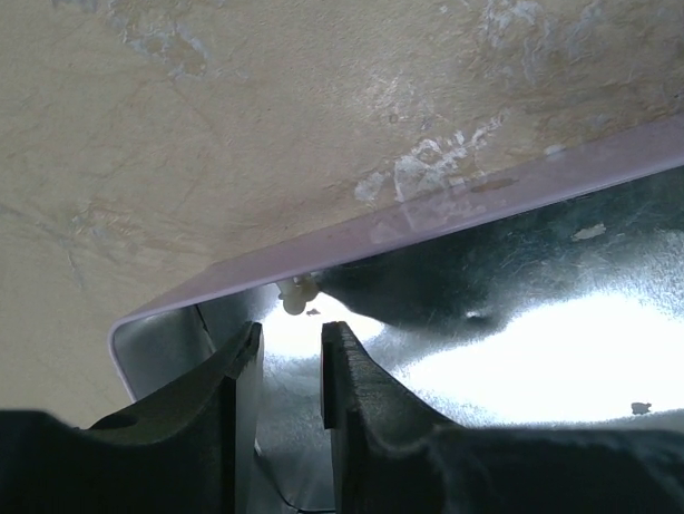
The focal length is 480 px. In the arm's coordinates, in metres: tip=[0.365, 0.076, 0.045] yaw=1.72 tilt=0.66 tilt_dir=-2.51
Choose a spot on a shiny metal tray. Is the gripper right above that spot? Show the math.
Shiny metal tray: pixel (583, 308)
Where the gripper would land: (326, 303)
Gap right in the picture ≈ 0.081 m
Gap up in the picture ≈ 0.010 m
Picture right, in the arm's axes = (cos(yaw), sin(yaw)) = (cos(1.72), sin(1.72)) = (-0.149, 0.989)
Picture up, in the arm's axes = (-sin(yaw), cos(yaw)) = (-0.989, -0.149)
Move = gap right × picture right + gap up × picture up = 0.081 × (-0.149, 0.989) + 0.010 × (-0.989, -0.149) = (-0.022, 0.079) m
Target = tip + move = (0.365, 0.076) + (-0.022, 0.079) = (0.343, 0.155) m
Length of the move = √((-0.022)² + 0.079²) = 0.082 m
Lined up (within 0.02 m)? 0.082 ≥ 0.02, so no
